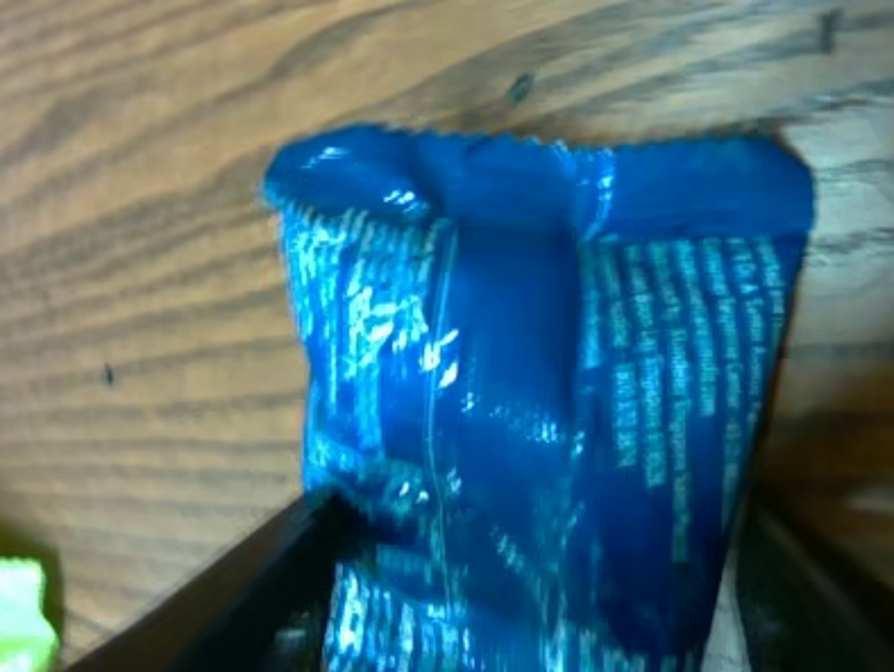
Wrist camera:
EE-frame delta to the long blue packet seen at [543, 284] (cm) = 0.1 to the right, then 3.4 up, then 0.2 forward
